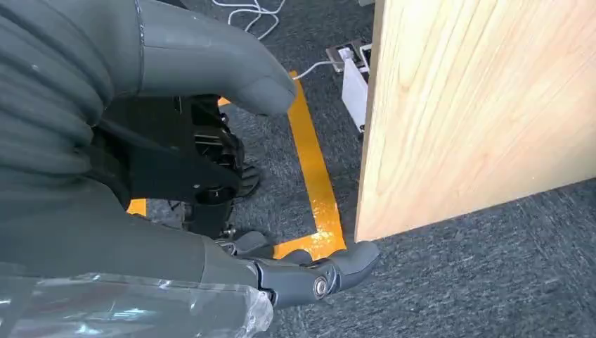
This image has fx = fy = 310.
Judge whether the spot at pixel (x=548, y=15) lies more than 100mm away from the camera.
Yep
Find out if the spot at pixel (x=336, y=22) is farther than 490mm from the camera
Yep
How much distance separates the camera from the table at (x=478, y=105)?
I'd say 333mm.
